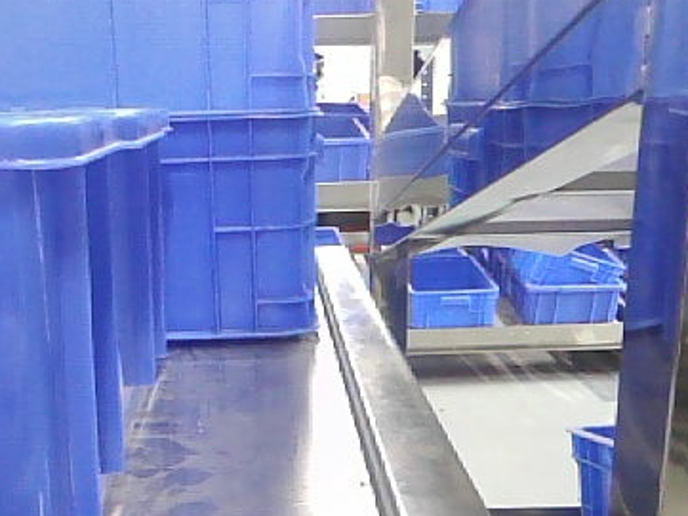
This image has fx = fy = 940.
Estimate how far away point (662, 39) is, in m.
0.28
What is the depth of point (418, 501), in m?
0.40
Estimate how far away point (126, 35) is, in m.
0.65
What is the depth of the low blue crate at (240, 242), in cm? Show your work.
True span ≈ 16.1 cm
Endpoints: (238, 114), (243, 335)
Span in the image = √((243 - 238)² + (335 - 114)²) = 221 px
Depth = focal length × true span / span in the image = 940 × 16.1 / 221 = 68.5 cm
